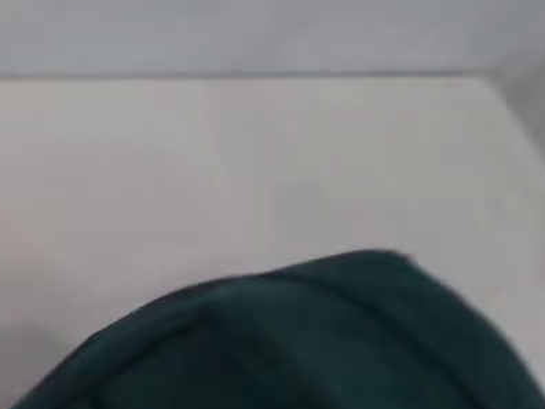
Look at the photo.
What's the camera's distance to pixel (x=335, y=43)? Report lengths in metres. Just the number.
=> 0.601
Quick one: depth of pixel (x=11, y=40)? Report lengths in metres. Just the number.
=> 0.415
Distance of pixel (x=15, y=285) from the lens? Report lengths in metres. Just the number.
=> 0.380
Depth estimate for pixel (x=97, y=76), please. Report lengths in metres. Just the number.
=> 0.483
